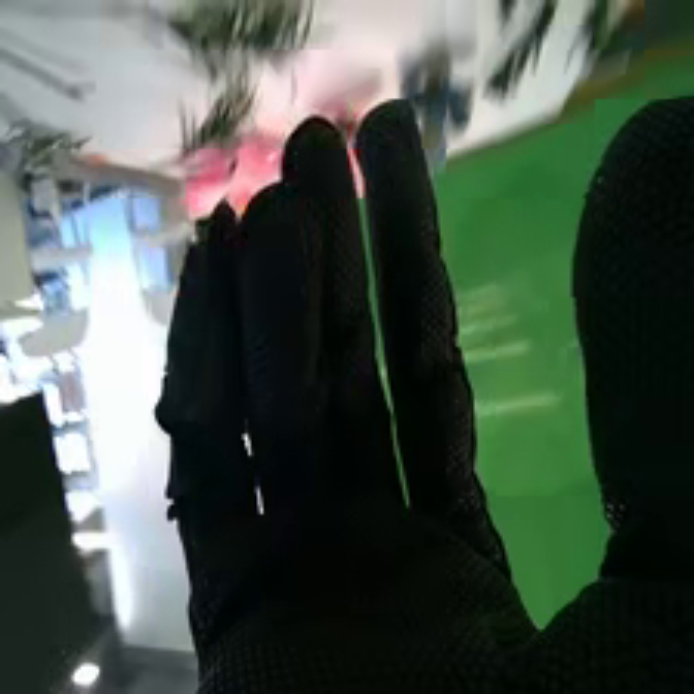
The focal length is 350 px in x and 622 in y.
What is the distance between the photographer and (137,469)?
9.363 ft

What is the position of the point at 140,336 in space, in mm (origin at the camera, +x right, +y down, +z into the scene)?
(-1637, -36, 2722)

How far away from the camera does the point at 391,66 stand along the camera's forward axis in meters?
0.198

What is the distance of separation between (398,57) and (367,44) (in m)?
0.024

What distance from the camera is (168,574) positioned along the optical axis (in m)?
2.885

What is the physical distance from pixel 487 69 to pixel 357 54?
0.335ft

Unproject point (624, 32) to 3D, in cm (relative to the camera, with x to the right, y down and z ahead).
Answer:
(19.1, -12.2, 24.2)

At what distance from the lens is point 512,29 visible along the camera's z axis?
0.199 m

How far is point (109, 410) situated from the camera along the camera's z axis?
2.855m

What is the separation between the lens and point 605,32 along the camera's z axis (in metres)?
0.234

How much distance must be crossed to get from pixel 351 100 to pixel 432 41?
53 mm

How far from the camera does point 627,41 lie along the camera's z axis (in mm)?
259

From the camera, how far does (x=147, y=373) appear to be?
9.003 ft

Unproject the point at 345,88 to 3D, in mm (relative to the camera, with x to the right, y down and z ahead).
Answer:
(-3, -85, 205)

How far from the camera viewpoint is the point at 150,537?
9.490ft
